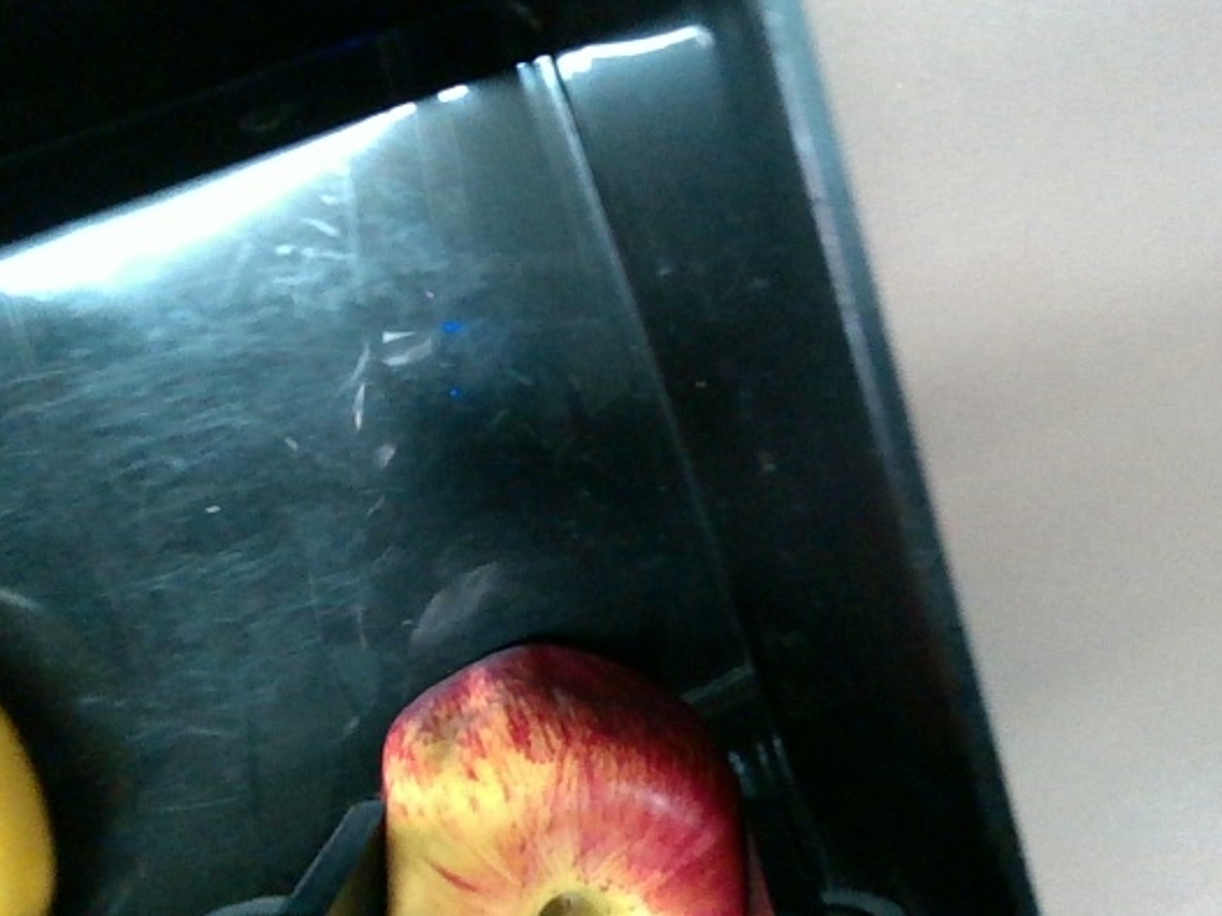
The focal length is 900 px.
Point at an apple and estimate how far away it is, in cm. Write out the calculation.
Location: (569, 847)
Opposite edges: (388, 847), (745, 847)
Size in pixels = 745 − 388 = 357 px
Physical size ≈ 5.7 cm
Distance = focal length × physical size / size in pixels = 900 × 5.7 / 357 = 14.4 cm
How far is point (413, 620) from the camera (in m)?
0.191
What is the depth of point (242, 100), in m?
0.164
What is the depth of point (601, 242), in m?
0.179
